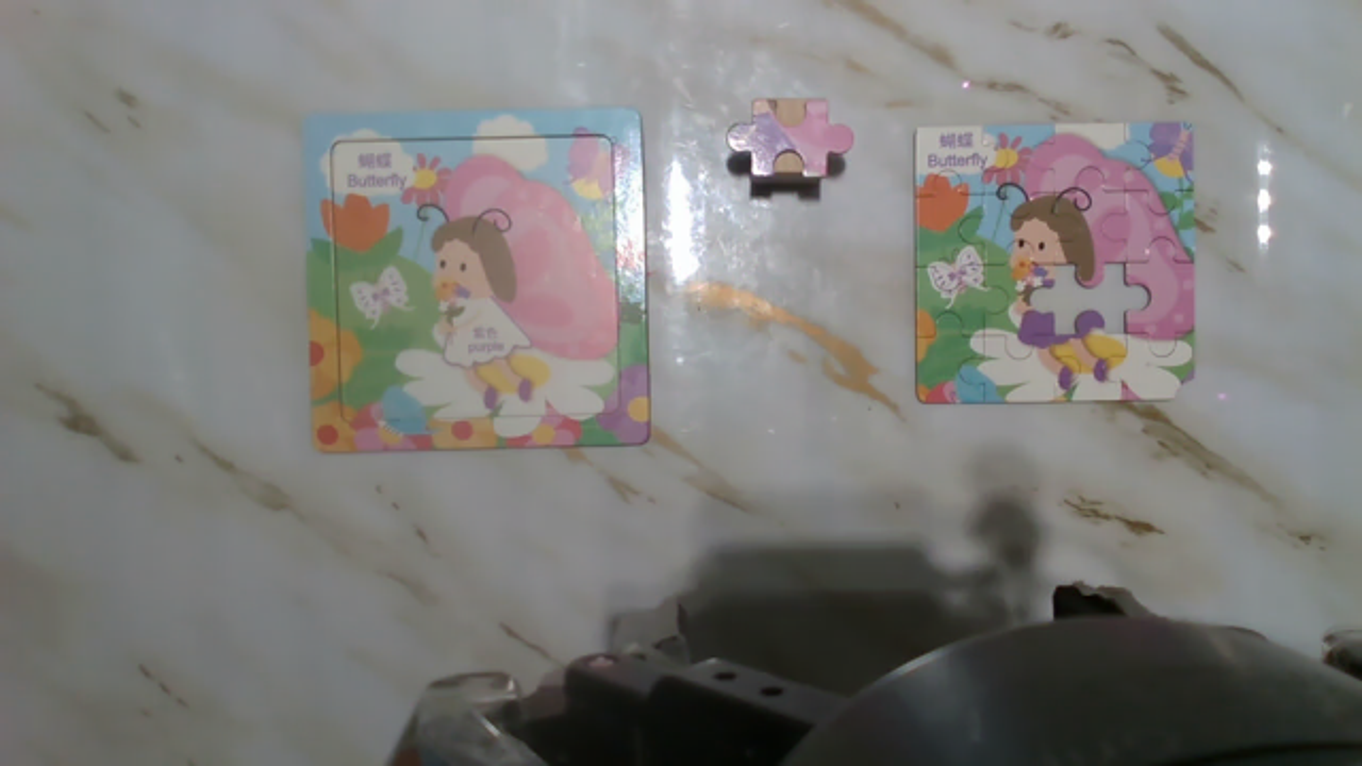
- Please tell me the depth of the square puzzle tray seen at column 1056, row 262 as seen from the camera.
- It's 0.423 meters away.
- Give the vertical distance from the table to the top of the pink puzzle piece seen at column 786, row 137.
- It reaches 0.030 meters.
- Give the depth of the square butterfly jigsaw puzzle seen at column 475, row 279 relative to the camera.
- Close to 0.423 meters.
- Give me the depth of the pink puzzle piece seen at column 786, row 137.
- About 0.394 meters.
